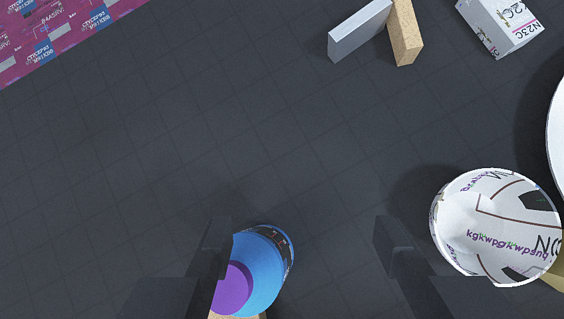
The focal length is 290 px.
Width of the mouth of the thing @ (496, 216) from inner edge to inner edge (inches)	3.5
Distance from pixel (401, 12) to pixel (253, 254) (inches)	10.2
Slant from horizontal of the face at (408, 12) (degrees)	0
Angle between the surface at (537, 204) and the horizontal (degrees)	79
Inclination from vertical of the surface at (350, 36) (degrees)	1
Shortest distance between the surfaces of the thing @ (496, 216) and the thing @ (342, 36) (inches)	6.4
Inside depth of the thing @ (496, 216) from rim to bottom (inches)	1.7
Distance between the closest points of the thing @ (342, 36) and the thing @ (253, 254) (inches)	7.4
